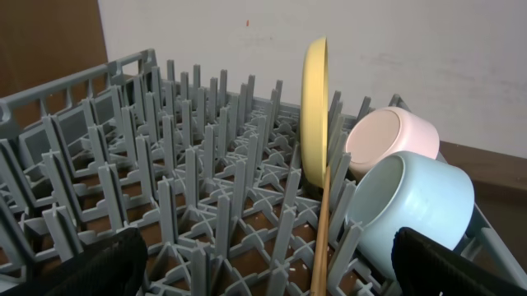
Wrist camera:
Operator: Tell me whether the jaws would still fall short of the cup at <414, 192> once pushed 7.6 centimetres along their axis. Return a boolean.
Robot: true
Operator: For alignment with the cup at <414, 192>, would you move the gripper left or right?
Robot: Right.
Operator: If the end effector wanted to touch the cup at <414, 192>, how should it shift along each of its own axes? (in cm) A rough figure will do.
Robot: You'd move 11 centimetres right, 5 centimetres down and 10 centimetres forward.
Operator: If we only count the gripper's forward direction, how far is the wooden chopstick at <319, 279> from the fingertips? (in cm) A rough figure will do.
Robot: Looks like 8 centimetres.
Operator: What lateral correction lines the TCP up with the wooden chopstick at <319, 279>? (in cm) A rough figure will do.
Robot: Approximately 5 centimetres right.
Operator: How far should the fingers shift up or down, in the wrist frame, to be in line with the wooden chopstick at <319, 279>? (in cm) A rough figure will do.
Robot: Around 12 centimetres down, I think.
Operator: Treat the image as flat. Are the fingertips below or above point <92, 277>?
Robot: In the image, the fingertips are above point <92, 277>.
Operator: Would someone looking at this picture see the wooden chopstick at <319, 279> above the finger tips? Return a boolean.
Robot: False.
